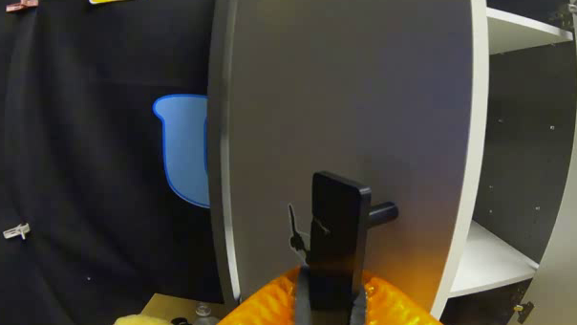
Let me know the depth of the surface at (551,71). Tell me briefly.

Its depth is about 14.7 cm.

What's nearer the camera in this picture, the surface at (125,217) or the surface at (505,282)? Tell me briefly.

The surface at (505,282) is closest.

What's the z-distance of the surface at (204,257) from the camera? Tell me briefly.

Looks like 46.9 cm.

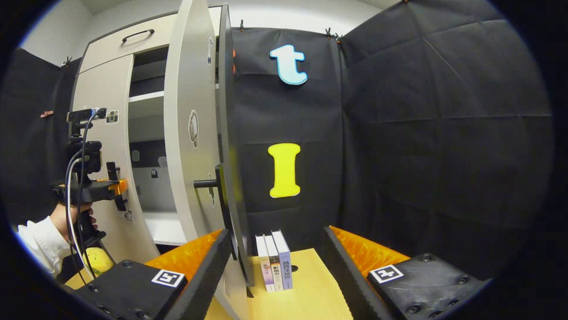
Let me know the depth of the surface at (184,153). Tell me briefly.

Its depth is about 17.9 cm.

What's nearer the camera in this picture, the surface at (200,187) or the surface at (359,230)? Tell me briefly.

The surface at (200,187) is closest.

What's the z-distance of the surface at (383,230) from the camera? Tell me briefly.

Looks like 77.3 cm.

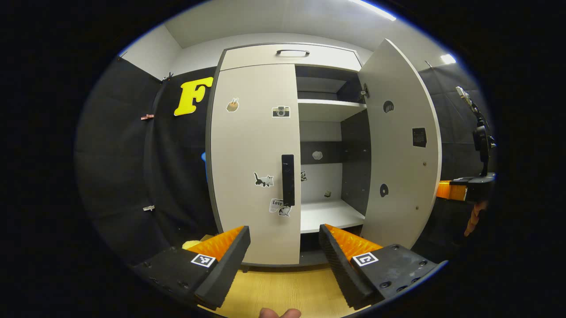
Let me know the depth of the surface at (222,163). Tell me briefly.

Its depth is about 36.7 cm.

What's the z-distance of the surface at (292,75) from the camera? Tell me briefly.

Looks like 35.8 cm.

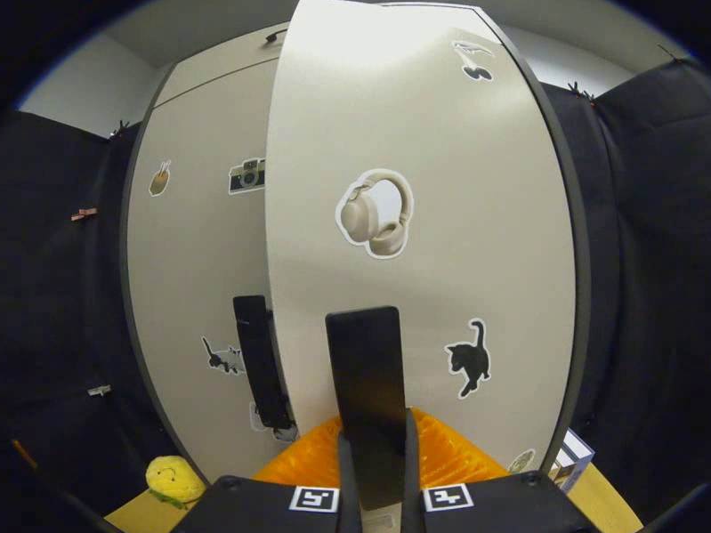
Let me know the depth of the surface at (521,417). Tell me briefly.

Its depth is about 14.9 cm.

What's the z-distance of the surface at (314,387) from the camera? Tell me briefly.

Looks like 12.2 cm.

